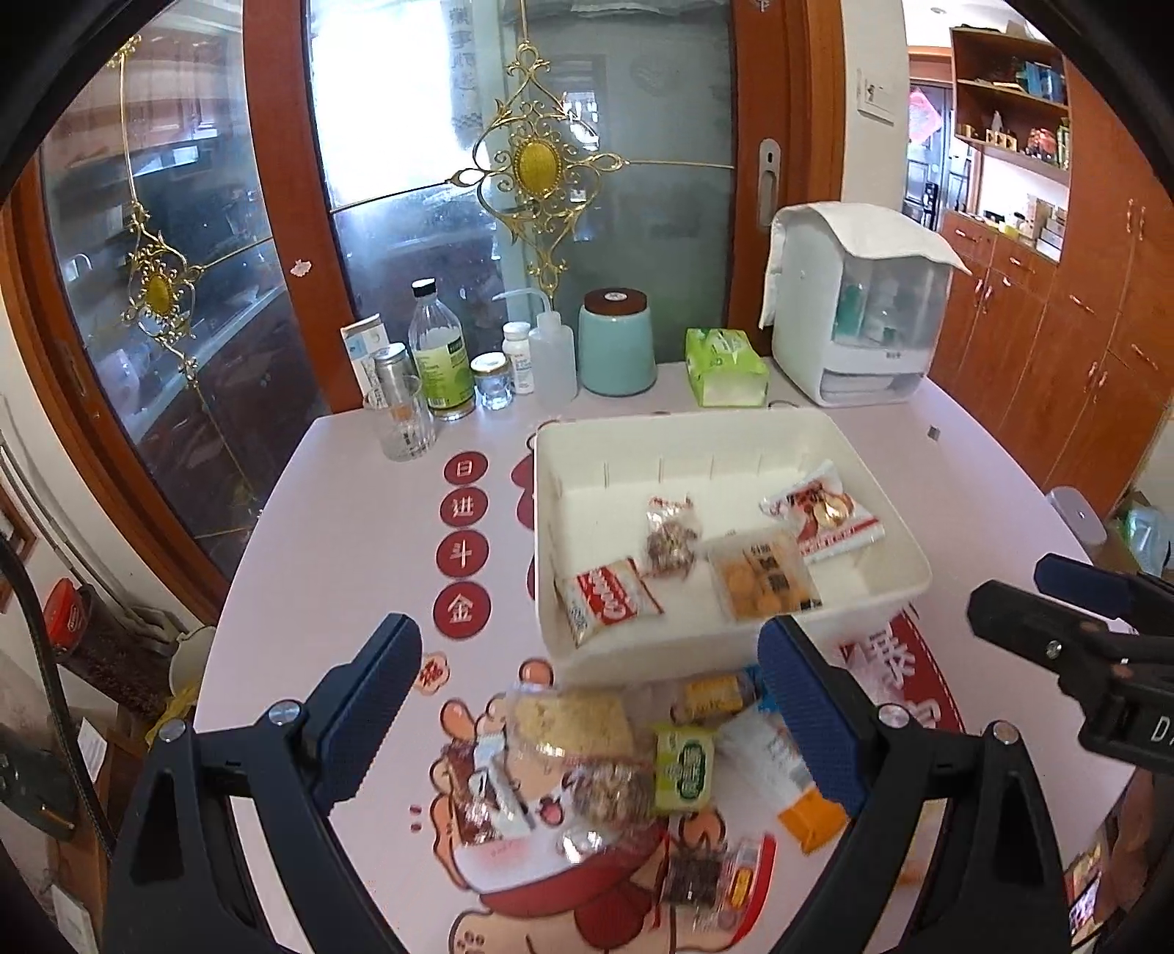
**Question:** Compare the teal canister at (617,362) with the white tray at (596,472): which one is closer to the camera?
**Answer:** white tray

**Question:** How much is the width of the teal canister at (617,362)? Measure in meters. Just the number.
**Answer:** 0.102

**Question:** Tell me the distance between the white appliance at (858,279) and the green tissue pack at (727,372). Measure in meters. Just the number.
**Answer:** 0.236

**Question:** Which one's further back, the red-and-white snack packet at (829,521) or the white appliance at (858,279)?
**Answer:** white appliance

